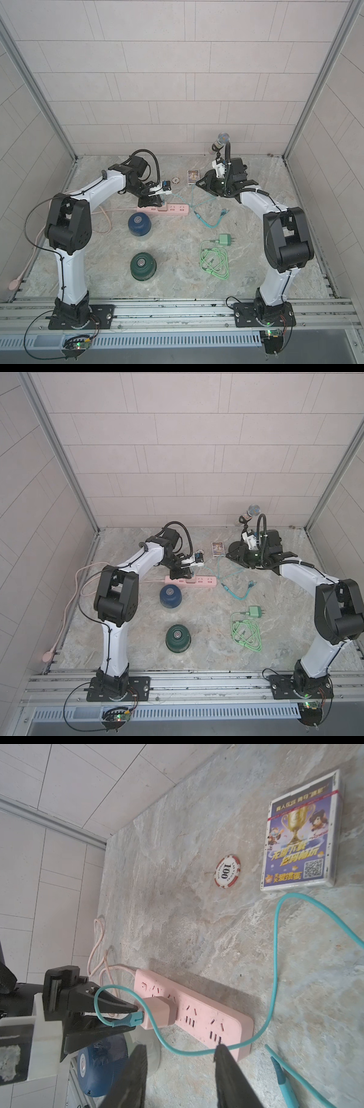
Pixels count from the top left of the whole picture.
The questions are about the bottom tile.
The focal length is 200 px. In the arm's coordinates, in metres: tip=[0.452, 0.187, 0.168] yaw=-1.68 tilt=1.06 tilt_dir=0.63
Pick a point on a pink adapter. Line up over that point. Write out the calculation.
Pink adapter: at (158, 1012)
Where the gripper would land: (305, 1022)
Offset right in the image ≈ -0.152 m
Offset up in the image ≈ 0.001 m
Image right, in the arm's axes = (cos(yaw), sin(yaw)) = (cos(-1.68), sin(-1.68)) = (-0.109, -0.994)
Image up, in the arm's axes = (-sin(yaw), cos(yaw)) = (0.994, -0.109)
Move = offset right × image right + offset up × image up = -0.152 × (-0.109, -0.994) + 0.001 × (0.994, -0.109) = (0.018, 0.151) m
New position = tip + move = (0.452, 0.187) + (0.018, 0.151) = (0.470, 0.338) m
Length of the move = √(0.018² + 0.151²) = 0.152 m
Lined up before the move (within 0.02 m)? 0.152 ≥ 0.02, so no
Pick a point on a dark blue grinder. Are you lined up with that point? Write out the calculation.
Dark blue grinder: at (99, 1062)
Where the gripper would land: (305, 1022)
Offset right in the image ≈ -0.231 m
Offset up in the image ≈ -0.065 m
Image right, in the arm's axes = (cos(yaw), sin(yaw)) = (cos(-1.68), sin(-1.68)) = (-0.109, -0.994)
Image up, in the arm's axes = (-sin(yaw), cos(yaw)) = (0.994, -0.109)
Move = offset right × image right + offset up × image up = -0.231 × (-0.109, -0.994) + (-0.065) × (0.994, -0.109) = (-0.039, 0.237) m
New position = tip + move = (0.452, 0.187) + (-0.039, 0.237) = (0.413, 0.424) m
Length of the move = √((-0.039)² + 0.237²) = 0.240 m
Lined up (within 0.02 m)? 0.240 ≥ 0.02, so no
